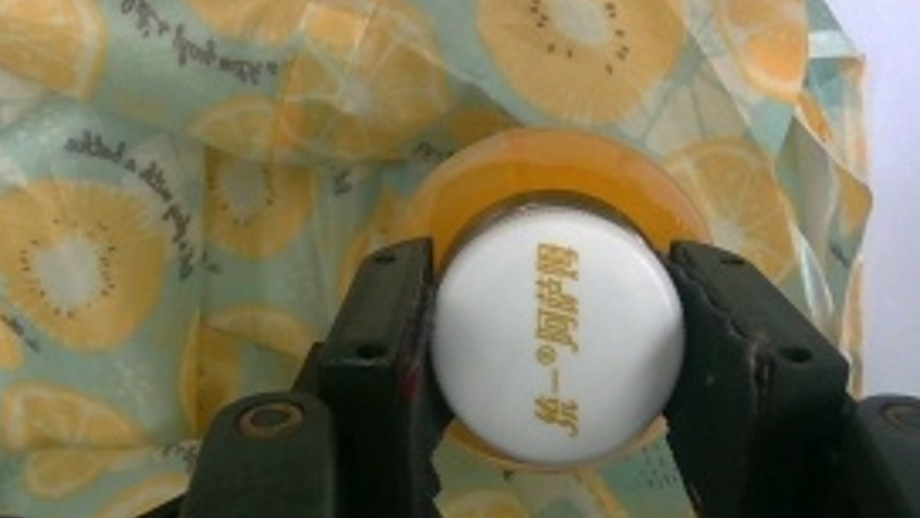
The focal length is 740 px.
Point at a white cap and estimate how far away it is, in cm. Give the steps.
Location: (559, 313)
Endpoints: (558, 208), (558, 465)
Size in pixels = 465 − 208 = 257 px
Actual size ≈ 3.3 cm
Depth = focal length × actual size / size in pixels = 740 × 3.3 / 257 = 9.5 cm
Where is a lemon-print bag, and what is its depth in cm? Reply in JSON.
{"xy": [136, 79], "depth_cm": 17.0}
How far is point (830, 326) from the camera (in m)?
0.20
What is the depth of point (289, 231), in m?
0.23
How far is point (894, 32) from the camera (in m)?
0.24
